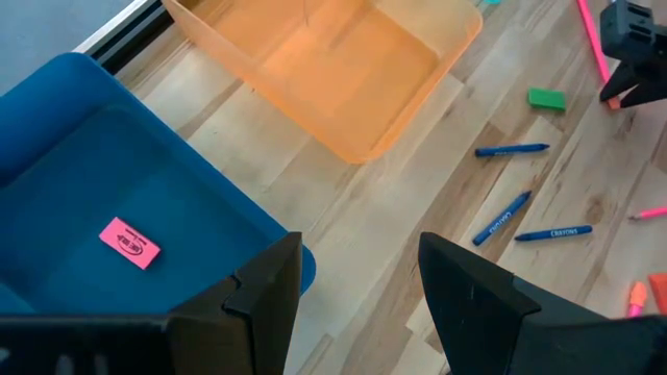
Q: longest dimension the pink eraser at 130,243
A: 5.0 cm
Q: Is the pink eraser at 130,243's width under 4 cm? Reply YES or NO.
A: YES
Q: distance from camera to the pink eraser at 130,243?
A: 28.3 cm
